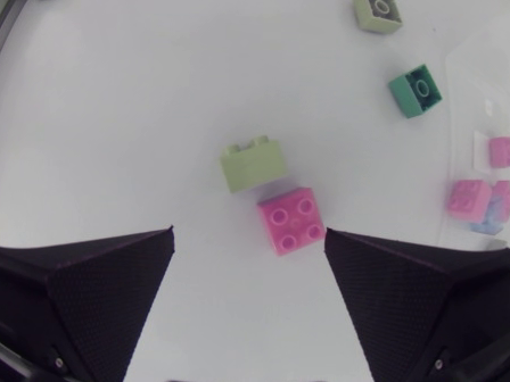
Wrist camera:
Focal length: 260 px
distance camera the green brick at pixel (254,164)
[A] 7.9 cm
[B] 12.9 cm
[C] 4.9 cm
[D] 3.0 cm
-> [B] 12.9 cm
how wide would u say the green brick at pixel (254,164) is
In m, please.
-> 0.019 m
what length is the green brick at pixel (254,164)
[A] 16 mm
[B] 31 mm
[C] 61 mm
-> [B] 31 mm
